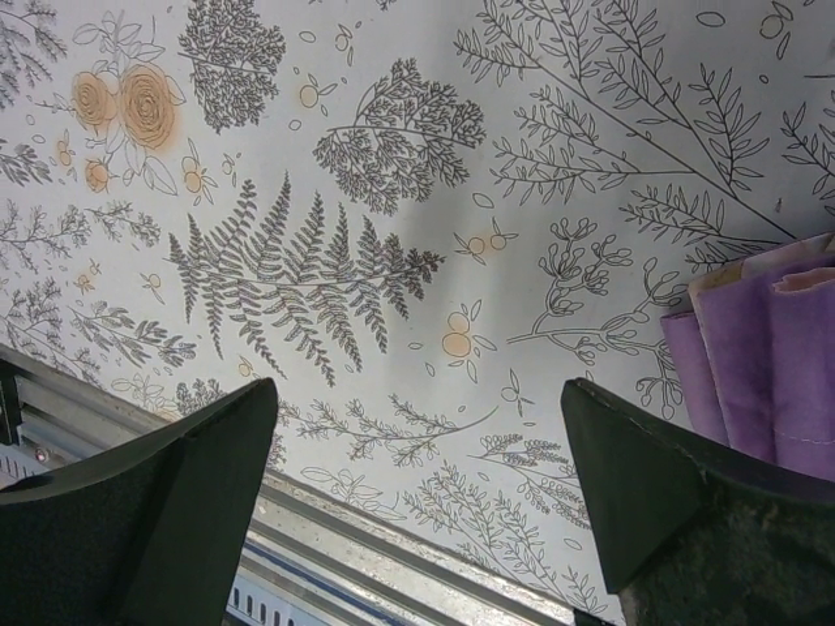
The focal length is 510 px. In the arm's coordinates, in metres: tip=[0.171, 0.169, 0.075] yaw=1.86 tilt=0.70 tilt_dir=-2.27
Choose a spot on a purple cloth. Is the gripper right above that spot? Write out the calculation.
Purple cloth: at (683, 333)
Spot straight below the gripper: (491, 319)
Error right in the picture ~ 0.070 m
Error up in the picture ~ 0.006 m (measured in the arm's xy plane; from this camera angle, the point appears below the landing spot)
Picture right, in the arm's axes = (cos(yaw), sin(yaw)) = (cos(1.86), sin(1.86)) = (-0.285, 0.958)
Picture up, in the arm's axes = (-sin(yaw), cos(yaw)) = (-0.958, -0.285)
Move = error right * picture right + error up * picture up = 0.070 * (-0.285, 0.958) + 0.006 * (-0.958, -0.285) = (-0.026, 0.065) m
Target = tip + move = (0.171, 0.169) + (-0.026, 0.065) = (0.145, 0.234) m
Length of the move = sqrt((-0.026)**2 + 0.065**2) = 0.070 m
Lined up (within 0.02 m)? 0.070 >= 0.02, so no
